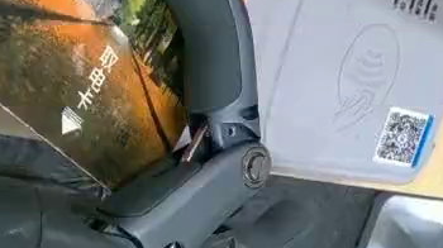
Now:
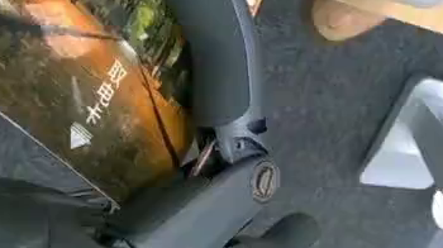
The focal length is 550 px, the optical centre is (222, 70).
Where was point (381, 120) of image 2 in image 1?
[355, 244]
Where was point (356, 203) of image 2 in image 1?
out of view
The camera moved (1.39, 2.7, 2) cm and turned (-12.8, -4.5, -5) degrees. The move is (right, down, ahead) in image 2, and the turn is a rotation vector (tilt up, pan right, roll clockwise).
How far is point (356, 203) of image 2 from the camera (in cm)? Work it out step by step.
Same point in image 1: out of view, so can't triangulate
Depth ≈ 155.5 cm
